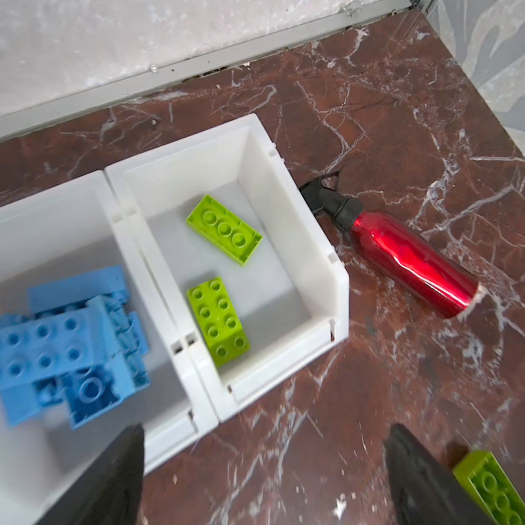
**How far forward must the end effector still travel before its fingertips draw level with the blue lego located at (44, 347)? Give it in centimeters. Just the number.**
9.3

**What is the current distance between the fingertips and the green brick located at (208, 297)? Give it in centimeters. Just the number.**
19.4

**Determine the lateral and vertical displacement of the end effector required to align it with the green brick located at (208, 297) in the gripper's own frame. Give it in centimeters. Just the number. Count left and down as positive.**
[4.4, 7.0]

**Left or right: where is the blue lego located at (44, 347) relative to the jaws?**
left

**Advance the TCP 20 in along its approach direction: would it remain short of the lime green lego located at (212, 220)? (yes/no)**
No.

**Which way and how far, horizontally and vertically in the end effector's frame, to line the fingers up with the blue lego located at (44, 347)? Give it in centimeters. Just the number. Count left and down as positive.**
[12.7, 4.6]

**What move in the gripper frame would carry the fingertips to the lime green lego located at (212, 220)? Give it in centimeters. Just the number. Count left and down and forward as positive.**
[4.4, 2.4, 22.3]

